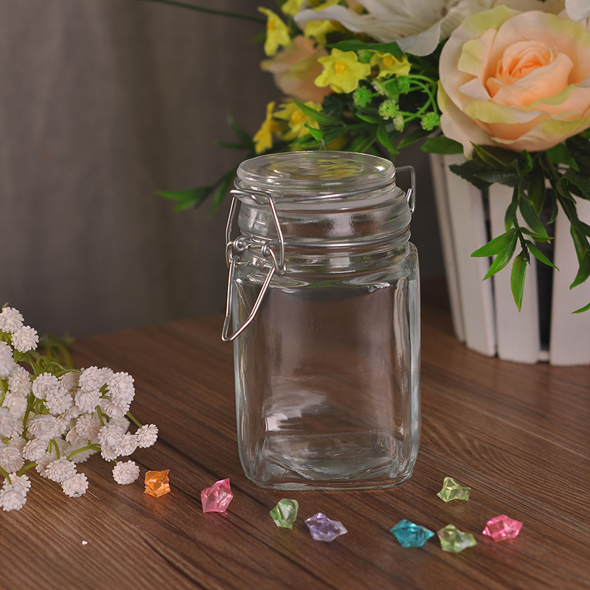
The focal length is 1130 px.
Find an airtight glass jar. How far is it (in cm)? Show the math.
Position in the image: (323, 322)
Endpoints: (317, 154), (332, 487)
Size in the image = sqrt((332 - 317)^2 + (487 - 154)^2) = 333 px
Real size ≈ 12.4 cm
Depth = focal length * real size / size in the image = 1130 * 12.4 / 333 = 42.1 cm
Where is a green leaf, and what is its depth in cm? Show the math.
Position in the image: (369, 46)
Endpoints: (327, 46), (403, 51)
Size in the image = sqrt((403 - 327)^2 + (51 - 46)^2) = 76 px
Real size ≈ 3.3 cm
Depth = focal length * real size / size in the image = 1130 * 3.3 / 76 = 49.1 cm
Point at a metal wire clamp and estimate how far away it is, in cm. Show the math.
Position in the image: (254, 246)
Endpoints: (239, 335), (259, 192)
Size in the image = sqrt((259 - 239)^2 + (335 - 192)^2) = 144 px
Real size ≈ 5.3 cm
Depth = focal length * real size / size in the image = 1130 * 5.3 / 144 = 41.6 cm
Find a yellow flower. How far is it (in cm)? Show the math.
Position in the image: (341, 71)
Endpoints: (316, 78), (370, 67)
Size in the image = sqrt((370 - 316)^2 + (78 - 67)^2) = 55 px
Real size ≈ 2.5 cm
Depth = focal length * real size / size in the image = 1130 * 2.5 / 55 = 51.4 cm
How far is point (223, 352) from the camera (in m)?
0.57
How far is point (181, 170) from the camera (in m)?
0.70
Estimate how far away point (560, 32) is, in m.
0.47
